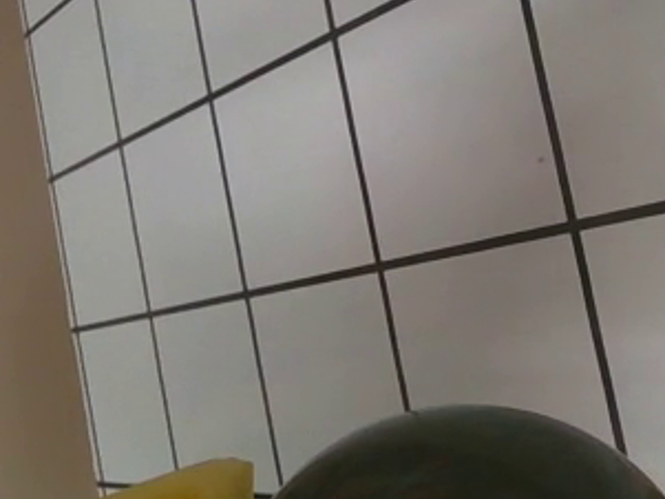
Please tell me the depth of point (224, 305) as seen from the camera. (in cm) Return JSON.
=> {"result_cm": 45.9}
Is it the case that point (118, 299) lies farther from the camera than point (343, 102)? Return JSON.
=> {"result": true}
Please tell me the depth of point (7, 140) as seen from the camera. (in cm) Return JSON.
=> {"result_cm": 65.3}
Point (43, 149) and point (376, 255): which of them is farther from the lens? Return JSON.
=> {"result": "point (43, 149)"}
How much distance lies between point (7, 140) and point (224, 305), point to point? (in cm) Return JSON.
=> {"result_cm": 28.3}
